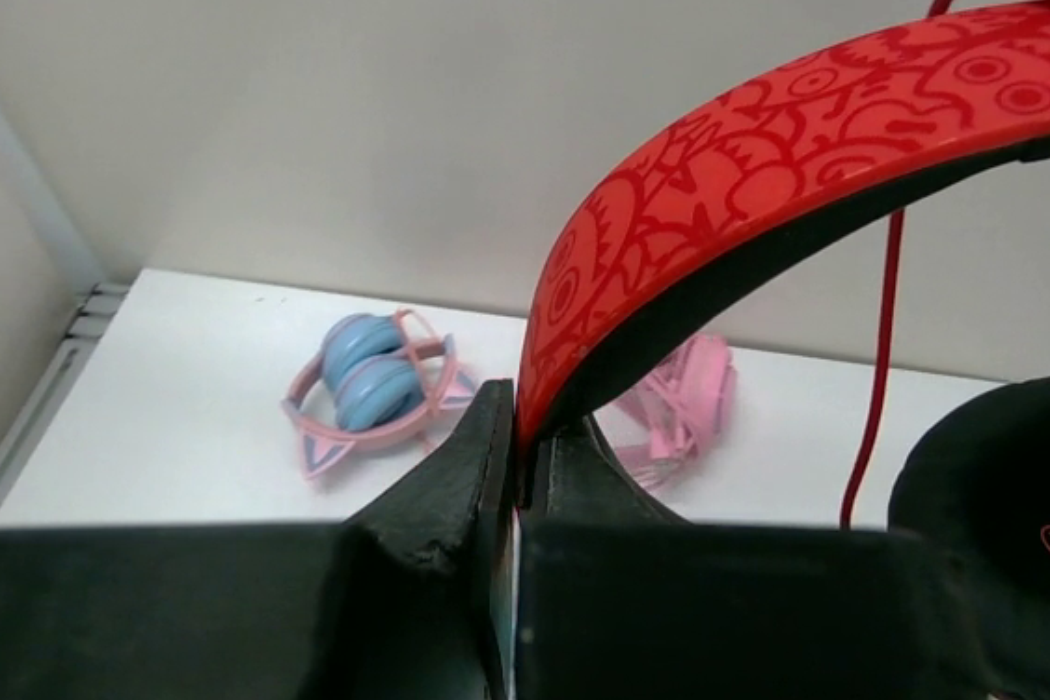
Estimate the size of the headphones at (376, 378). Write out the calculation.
Actual span ≈ 16.0 cm
Edges: (286, 414), (452, 348)
Span in pixels = √((452 − 286)² + (414 − 348)²) = 179 px
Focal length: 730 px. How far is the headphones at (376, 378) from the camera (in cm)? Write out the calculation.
Distance = focal length × actual span / span in pixels = 730 × 16.0 / 179 = 65.3 cm
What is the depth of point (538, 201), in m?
0.677
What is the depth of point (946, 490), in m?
0.180
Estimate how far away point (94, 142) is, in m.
0.658
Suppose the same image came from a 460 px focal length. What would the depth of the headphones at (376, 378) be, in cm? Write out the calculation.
Distance = focal length × actual span / span in pixels = 460 × 16.0 / 179 = 41.1 cm
